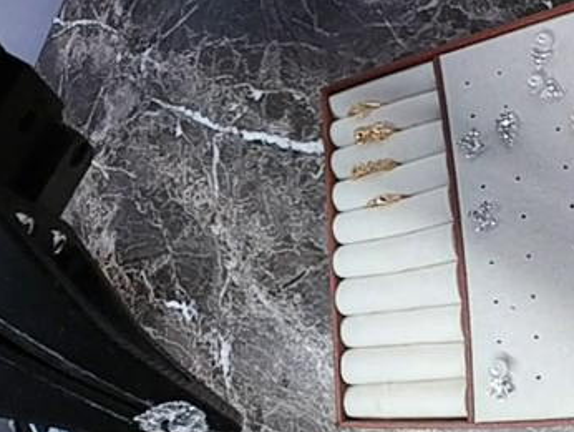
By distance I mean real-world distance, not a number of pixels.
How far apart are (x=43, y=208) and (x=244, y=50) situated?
0.225 metres

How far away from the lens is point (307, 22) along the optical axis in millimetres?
311

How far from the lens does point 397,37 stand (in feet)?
0.883

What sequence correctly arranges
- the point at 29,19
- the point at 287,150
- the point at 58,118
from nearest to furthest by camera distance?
the point at 58,118
the point at 287,150
the point at 29,19

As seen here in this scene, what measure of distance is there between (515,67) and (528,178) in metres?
0.045

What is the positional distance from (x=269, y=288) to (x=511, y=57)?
0.167 m

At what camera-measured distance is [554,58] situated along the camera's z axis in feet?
0.632

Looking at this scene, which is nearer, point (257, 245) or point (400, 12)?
point (400, 12)

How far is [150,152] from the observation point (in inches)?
15.35

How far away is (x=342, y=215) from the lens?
0.248 meters

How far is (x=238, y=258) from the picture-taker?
31.7 centimetres

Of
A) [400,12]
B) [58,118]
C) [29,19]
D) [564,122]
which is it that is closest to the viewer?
[58,118]

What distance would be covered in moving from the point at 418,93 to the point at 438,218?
0.055 meters

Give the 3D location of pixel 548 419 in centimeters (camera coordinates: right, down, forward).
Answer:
(9.0, 7.2, 17.6)

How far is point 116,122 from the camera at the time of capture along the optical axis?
16.84 inches

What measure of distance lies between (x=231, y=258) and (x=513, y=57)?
18.7 centimetres

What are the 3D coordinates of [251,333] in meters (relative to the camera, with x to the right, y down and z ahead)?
(-0.019, 0.063, 0.301)

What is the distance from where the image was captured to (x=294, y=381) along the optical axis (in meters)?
0.277

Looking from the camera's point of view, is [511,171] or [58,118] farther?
[511,171]

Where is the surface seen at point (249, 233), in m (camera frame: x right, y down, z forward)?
(-0.021, 0.010, 0.314)

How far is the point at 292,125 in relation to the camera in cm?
30.6

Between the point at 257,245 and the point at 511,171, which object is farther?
the point at 257,245

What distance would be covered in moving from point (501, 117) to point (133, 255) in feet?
0.881
